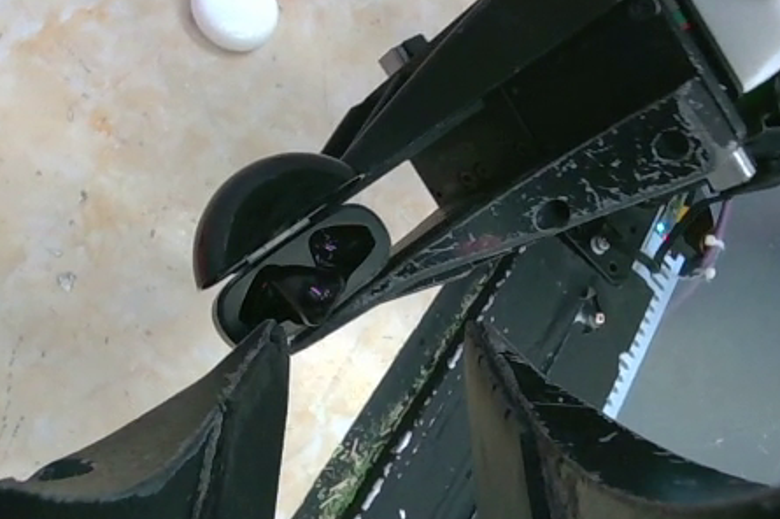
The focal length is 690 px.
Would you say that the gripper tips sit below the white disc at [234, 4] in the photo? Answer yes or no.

Yes

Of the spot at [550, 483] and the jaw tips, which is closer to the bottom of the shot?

The spot at [550, 483]

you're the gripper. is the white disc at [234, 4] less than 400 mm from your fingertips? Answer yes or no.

Yes

